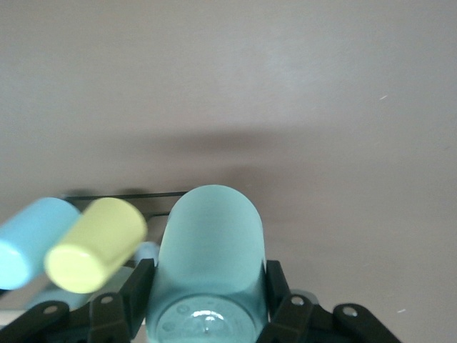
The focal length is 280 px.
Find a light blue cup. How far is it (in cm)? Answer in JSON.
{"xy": [208, 291], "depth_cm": 11.8}
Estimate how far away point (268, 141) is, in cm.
37.4
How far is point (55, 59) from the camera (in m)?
0.37
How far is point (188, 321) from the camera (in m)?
0.12
